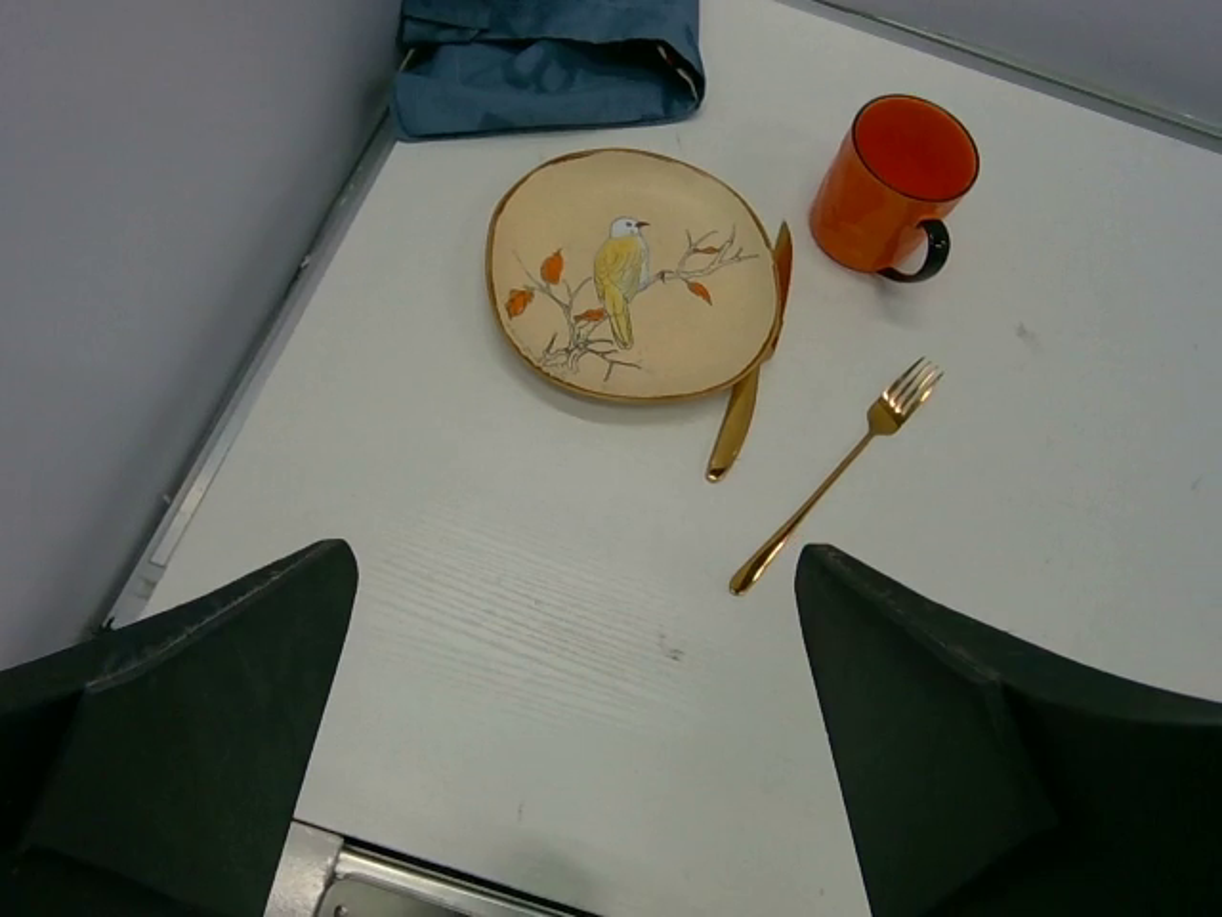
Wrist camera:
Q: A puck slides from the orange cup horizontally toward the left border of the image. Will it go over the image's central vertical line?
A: yes
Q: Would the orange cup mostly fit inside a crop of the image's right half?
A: yes
